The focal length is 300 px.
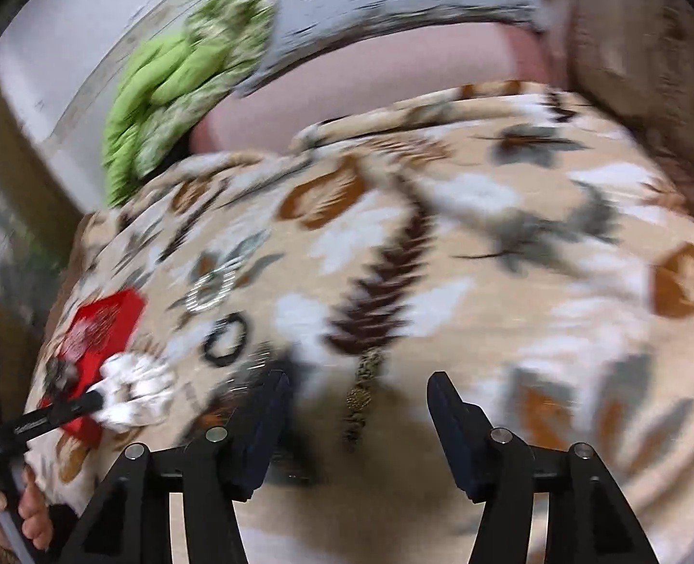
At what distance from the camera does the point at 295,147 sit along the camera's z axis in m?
0.539

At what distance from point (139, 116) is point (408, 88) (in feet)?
2.257

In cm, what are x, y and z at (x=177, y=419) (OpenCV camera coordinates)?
(-16.1, 12.6, 22.3)

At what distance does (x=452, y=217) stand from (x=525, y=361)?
14.9 cm

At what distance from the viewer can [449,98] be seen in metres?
0.423

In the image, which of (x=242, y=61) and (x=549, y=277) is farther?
(x=242, y=61)

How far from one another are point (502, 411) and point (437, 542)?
87 millimetres

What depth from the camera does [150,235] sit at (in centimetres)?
54.5

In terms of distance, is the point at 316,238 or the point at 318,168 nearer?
the point at 316,238

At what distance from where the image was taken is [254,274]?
314 millimetres

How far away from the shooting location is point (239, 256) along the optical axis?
349mm

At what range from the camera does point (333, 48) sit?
440 mm

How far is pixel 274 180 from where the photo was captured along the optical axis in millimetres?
460

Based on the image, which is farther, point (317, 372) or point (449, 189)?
point (449, 189)

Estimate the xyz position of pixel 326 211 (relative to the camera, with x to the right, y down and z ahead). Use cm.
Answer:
(-2.4, -8.4, 34.3)

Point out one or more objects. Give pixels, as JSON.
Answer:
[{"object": "leopard-print band", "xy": [365, 391]}]

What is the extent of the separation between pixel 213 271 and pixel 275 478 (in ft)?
0.872

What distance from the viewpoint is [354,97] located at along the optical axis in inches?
18.70
